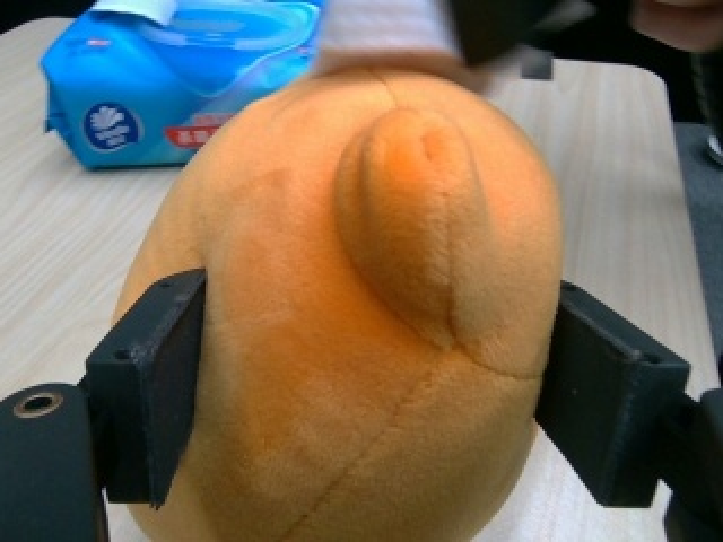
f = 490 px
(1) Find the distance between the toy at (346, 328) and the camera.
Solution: ~7.5 cm
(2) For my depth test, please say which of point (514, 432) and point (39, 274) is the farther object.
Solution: Point (39, 274)
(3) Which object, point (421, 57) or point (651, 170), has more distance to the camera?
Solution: Point (651, 170)
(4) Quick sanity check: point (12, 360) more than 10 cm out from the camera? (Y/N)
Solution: Y
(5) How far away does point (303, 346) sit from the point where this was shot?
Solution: ~7.6 cm
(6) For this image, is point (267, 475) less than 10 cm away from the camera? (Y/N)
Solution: Y
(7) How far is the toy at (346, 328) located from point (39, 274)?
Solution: ~22.2 cm
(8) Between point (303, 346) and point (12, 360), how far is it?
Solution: ~18.6 cm
